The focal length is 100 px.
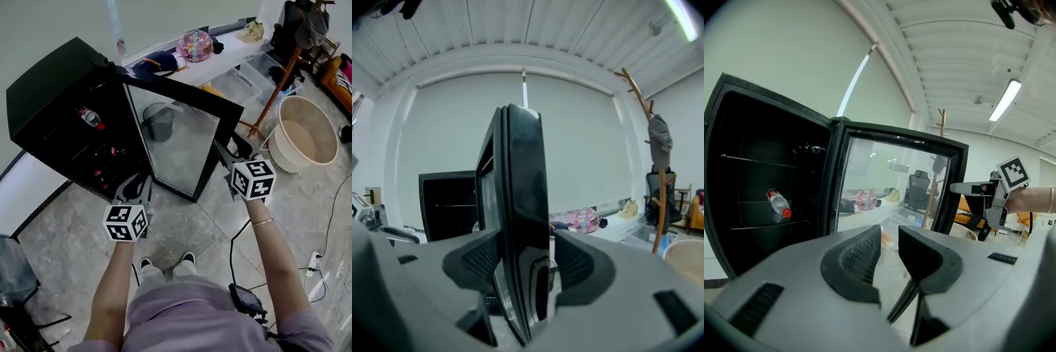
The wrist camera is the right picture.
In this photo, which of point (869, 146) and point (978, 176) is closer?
point (869, 146)

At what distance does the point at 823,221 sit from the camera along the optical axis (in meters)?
0.32

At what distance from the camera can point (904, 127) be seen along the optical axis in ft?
7.08

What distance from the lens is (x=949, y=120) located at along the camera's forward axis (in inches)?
104.13

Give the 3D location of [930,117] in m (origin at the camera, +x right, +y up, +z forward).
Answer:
(1.606, 1.890, 2.863)

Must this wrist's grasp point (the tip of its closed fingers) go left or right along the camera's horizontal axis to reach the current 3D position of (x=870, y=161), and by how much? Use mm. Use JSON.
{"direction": "left", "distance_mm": 45}

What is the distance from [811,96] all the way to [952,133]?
3694 mm

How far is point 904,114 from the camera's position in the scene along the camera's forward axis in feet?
6.64

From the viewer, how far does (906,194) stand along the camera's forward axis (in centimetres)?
25.9

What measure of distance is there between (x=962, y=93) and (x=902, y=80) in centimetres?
133.9

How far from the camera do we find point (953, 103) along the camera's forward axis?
6.122 ft

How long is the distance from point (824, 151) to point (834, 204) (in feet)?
0.58

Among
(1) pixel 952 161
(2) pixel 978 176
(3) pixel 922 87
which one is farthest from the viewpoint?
(2) pixel 978 176

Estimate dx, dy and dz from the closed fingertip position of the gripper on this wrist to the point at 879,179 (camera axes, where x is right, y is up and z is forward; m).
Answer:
(-0.018, 0.044, 0.178)

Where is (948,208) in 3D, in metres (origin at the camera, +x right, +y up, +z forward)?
(0.168, -0.082, 0.220)

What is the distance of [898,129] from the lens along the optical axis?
234 millimetres

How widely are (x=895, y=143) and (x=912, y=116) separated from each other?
2.64 metres

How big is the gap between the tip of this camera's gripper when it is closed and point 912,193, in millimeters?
157

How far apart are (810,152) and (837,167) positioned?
0.413 ft

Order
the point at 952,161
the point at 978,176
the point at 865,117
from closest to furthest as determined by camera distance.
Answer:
1. the point at 952,161
2. the point at 865,117
3. the point at 978,176

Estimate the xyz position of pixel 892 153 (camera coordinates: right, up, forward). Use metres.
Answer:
(0.033, 0.059, 0.266)

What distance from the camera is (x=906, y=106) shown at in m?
1.96

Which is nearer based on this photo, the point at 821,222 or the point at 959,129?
the point at 821,222

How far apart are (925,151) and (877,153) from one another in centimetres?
12.7

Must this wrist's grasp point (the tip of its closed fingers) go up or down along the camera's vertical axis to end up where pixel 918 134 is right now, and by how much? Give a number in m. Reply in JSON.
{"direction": "up", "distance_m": 0.148}

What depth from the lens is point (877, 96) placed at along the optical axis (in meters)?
1.22

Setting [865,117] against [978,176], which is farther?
[978,176]
